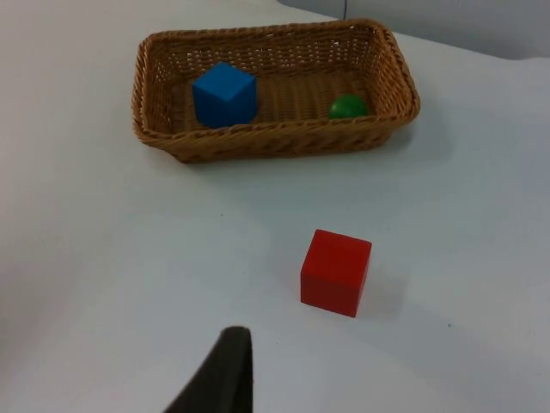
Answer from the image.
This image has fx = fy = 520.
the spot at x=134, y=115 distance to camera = 21.2 in.
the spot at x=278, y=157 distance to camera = 22.6 in.
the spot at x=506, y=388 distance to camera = 15.8 in.
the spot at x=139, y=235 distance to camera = 20.1 in.
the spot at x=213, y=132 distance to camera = 20.2 in.
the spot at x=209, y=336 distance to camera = 17.2 in.
